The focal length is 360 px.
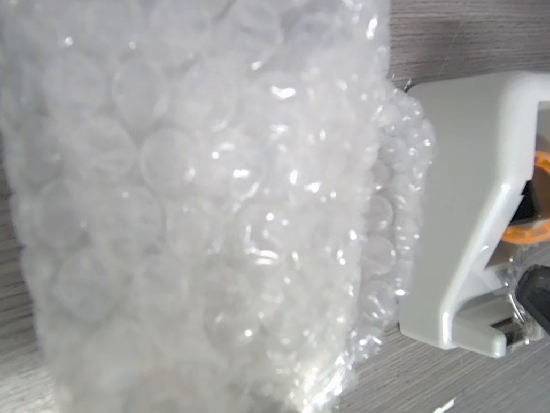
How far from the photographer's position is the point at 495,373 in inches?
9.47

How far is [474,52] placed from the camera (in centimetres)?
19.6

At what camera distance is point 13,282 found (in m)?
0.097

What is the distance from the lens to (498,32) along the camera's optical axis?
8.04 inches

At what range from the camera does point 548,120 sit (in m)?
0.154

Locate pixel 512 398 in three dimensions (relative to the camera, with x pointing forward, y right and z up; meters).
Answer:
(0.253, 0.153, -0.119)

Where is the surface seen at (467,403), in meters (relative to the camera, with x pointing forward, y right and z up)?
(0.228, 0.113, -0.112)

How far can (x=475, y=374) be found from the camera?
230 millimetres

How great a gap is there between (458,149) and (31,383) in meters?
0.170

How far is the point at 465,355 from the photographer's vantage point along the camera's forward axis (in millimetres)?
221

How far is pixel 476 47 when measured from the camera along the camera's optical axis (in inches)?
7.73

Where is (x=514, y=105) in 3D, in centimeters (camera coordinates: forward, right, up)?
(14.1, 8.1, 3.2)

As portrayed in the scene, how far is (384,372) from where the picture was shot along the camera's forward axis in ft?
0.615
